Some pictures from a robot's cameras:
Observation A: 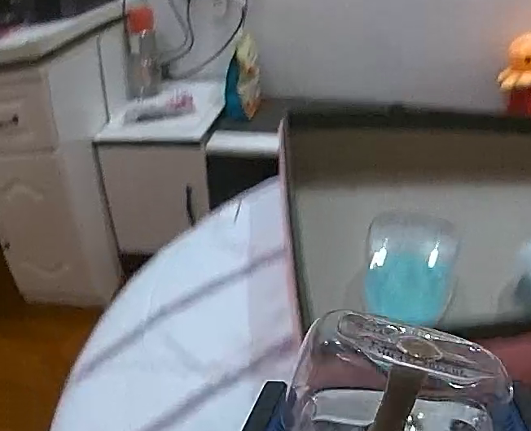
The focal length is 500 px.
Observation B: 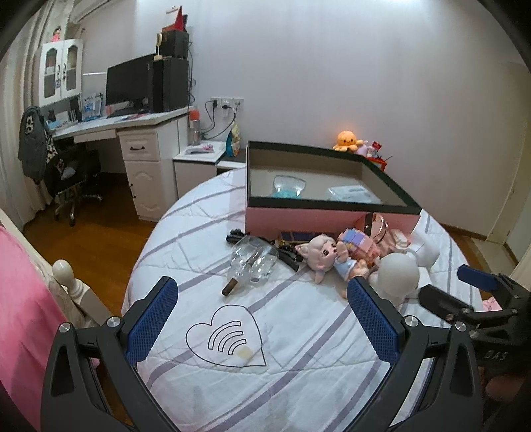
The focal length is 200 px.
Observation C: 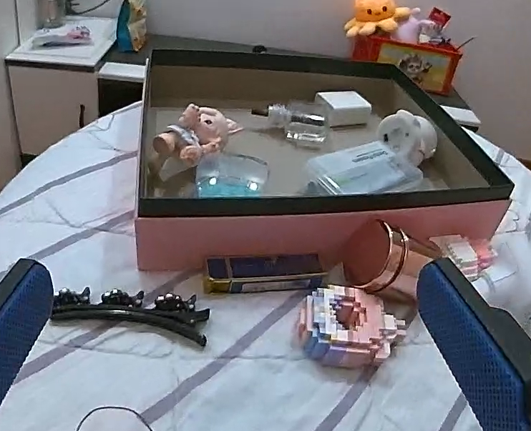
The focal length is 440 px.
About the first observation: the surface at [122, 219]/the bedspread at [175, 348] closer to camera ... bedspread at [175, 348]
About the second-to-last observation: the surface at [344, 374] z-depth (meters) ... 0.12
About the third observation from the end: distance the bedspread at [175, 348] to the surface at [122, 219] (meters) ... 1.15
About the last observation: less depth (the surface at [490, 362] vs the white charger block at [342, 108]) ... surface at [490, 362]
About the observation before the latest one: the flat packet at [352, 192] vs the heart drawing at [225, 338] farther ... flat packet
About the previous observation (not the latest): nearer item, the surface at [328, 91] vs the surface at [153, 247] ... surface at [153, 247]
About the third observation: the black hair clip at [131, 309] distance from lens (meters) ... 0.24
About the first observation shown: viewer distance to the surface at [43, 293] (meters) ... 1.35
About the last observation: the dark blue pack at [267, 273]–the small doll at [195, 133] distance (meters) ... 0.13
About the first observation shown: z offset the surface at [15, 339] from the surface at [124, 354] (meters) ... 1.00
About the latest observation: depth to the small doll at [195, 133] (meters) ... 0.34
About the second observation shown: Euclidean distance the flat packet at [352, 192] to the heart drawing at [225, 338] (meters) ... 0.28
